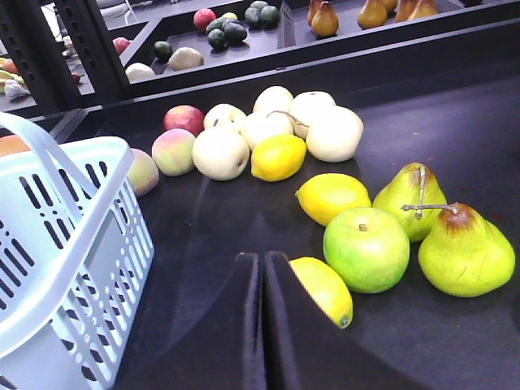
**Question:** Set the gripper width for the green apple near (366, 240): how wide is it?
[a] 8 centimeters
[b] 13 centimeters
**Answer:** a

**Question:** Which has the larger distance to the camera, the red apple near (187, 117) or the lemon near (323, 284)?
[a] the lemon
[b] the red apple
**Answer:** b

